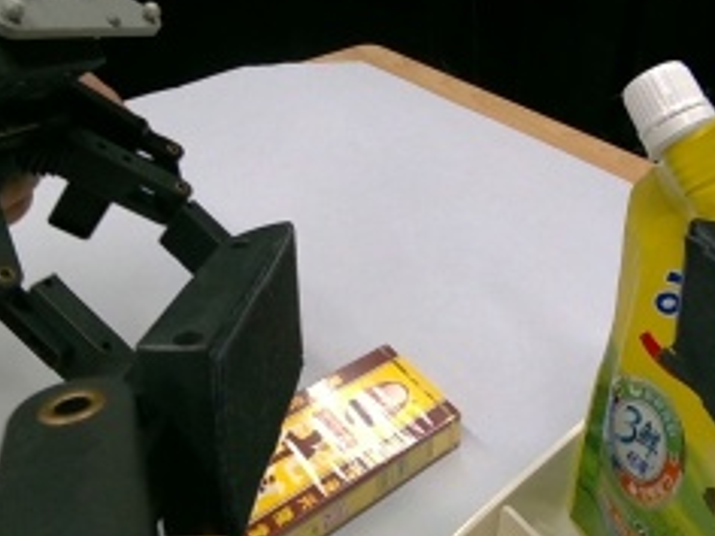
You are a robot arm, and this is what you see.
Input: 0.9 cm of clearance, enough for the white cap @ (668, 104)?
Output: No
